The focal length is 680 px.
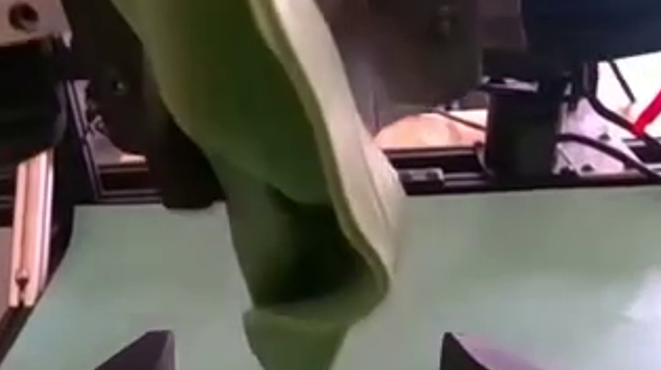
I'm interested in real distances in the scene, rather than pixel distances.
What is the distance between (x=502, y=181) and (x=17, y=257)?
378mm

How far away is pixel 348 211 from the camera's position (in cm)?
6.2

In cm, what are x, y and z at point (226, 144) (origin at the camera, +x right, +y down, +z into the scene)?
(-1.0, -0.4, 6.3)

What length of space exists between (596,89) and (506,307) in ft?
0.694

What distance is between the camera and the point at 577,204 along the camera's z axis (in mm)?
538

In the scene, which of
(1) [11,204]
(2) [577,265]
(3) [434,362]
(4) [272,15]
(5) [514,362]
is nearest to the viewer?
(4) [272,15]

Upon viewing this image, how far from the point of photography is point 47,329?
17.28 inches

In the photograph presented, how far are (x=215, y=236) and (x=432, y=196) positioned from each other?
0.578 feet

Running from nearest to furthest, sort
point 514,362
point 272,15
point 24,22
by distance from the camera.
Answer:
point 272,15
point 514,362
point 24,22

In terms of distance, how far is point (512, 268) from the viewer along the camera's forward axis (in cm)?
47.7

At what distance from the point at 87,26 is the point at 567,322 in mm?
370

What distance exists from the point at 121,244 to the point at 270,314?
470 mm

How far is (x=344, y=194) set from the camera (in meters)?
0.061

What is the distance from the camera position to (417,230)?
1.704 feet

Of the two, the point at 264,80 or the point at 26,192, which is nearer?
the point at 264,80

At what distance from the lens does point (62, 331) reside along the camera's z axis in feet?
1.431

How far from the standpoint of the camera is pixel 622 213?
527 millimetres

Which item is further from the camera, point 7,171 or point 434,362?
point 7,171

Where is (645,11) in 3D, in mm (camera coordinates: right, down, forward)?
(67, -37, 158)

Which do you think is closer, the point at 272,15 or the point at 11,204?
the point at 272,15

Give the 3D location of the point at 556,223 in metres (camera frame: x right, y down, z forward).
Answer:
(0.164, 0.030, 0.519)

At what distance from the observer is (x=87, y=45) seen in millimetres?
132

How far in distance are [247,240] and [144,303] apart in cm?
40.6
